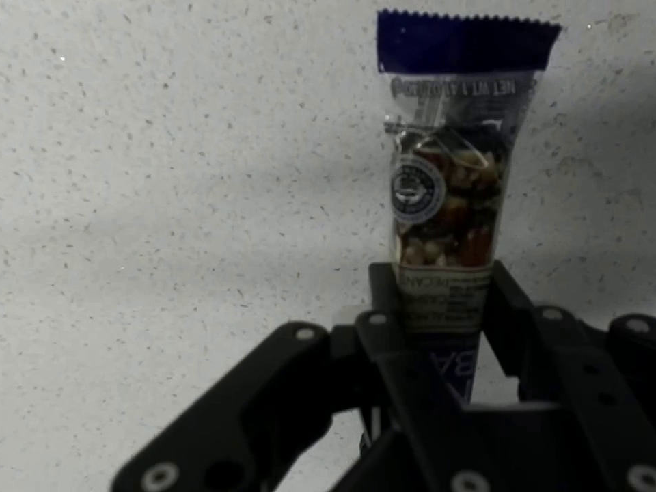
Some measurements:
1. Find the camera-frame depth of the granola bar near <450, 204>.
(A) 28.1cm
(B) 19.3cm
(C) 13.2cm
(C)
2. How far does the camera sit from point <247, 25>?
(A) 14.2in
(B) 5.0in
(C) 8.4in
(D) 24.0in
(C)
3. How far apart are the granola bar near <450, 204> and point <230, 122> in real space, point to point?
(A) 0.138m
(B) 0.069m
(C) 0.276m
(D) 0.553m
(A)
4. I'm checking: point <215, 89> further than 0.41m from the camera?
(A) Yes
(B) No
(B)
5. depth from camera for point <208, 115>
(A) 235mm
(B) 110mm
(A)
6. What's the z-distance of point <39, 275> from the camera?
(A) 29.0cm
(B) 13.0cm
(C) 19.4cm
(A)
